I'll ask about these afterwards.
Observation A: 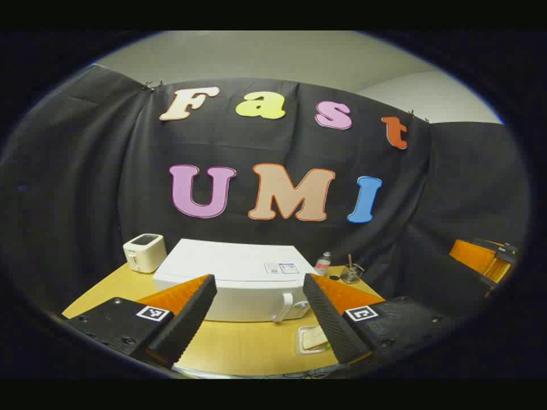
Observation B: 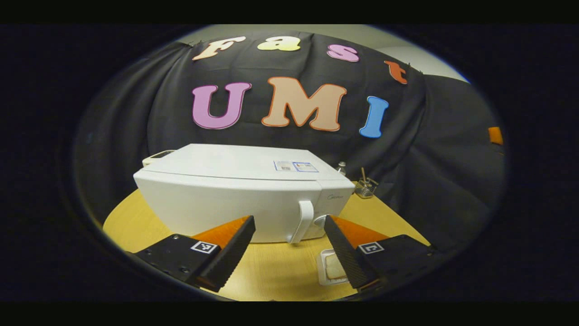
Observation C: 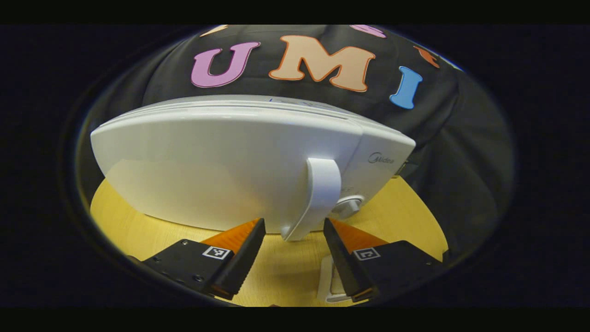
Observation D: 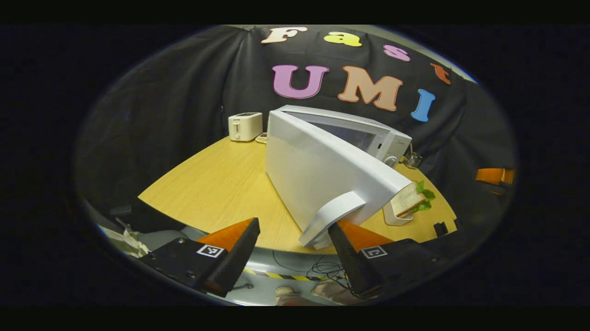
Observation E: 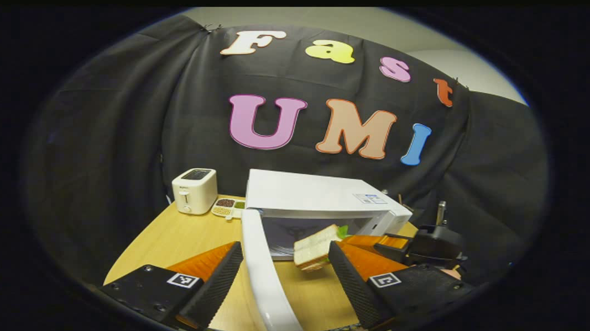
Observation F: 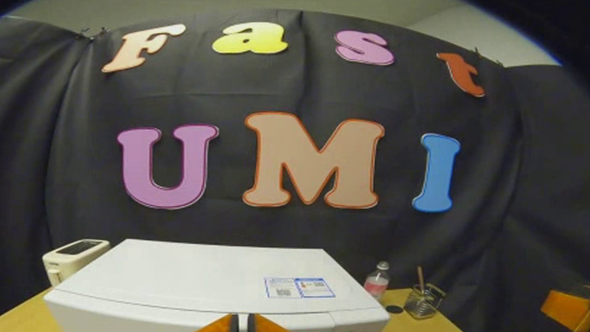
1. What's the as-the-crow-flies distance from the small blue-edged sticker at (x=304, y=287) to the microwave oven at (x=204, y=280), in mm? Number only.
135
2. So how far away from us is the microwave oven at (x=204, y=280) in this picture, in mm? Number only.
290
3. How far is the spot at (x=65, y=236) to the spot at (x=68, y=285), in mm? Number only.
600
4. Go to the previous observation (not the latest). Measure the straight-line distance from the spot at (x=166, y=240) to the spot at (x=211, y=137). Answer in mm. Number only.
505
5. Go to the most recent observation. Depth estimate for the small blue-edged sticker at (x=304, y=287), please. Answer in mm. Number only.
308
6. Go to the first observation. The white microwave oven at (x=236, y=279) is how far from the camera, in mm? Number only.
379
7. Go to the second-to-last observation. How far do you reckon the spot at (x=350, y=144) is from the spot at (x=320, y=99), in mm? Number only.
250
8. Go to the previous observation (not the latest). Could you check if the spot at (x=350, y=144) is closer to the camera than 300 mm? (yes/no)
no
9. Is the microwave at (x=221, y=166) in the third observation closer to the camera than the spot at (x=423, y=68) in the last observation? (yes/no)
yes
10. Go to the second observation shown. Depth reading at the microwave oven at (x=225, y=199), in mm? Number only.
212
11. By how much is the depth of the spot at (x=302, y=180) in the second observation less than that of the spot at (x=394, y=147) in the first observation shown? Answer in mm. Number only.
506
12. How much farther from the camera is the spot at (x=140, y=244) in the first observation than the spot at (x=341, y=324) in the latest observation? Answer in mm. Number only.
357
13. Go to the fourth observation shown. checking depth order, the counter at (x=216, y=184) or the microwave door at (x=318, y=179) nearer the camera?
microwave door
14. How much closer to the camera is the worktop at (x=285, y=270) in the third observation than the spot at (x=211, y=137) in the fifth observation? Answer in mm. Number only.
510
